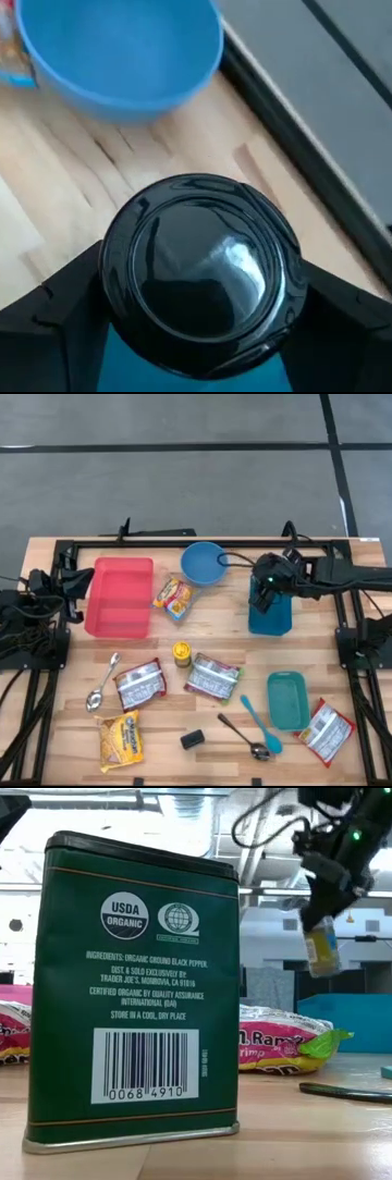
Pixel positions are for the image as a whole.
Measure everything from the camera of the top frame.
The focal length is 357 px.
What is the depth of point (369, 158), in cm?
151.8
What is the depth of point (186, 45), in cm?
30.2
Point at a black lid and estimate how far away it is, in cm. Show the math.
Position in the image: (202, 271)
Endpoints: (111, 306), (297, 244)
Span in the image = √((297 - 111)² + (306 - 244)²) = 196 px
Real span ≈ 4.2 cm
Depth = focal length · real span / span in the image = 357 · 4.2 / 196 = 7.7 cm
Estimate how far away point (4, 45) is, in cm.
25.7
